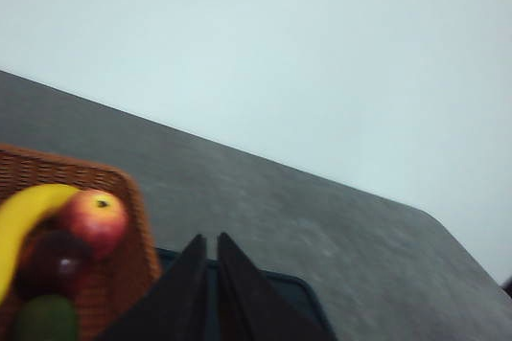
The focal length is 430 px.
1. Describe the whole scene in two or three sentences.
A brown woven basket holding several pieces of fruit sits at the left of a dark grey table, with a dark tray or bin beside it. Black gripper fingers reach in from the bottom of the view. Behind the table is a plain, pale background.
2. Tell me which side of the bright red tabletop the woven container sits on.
The tabletop is grey rather than bright red, and the woven container sits on its left side in the picture.
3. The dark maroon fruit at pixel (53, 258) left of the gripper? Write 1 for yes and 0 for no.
1
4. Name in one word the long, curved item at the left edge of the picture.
Banana
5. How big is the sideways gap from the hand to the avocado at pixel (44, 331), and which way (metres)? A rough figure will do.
0.12 m to the left
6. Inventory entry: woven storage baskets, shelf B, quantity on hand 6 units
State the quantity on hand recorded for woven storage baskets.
The recorded quantity on hand is 6 units.
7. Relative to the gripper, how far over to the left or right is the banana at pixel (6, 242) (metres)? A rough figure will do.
0.19 m to the left
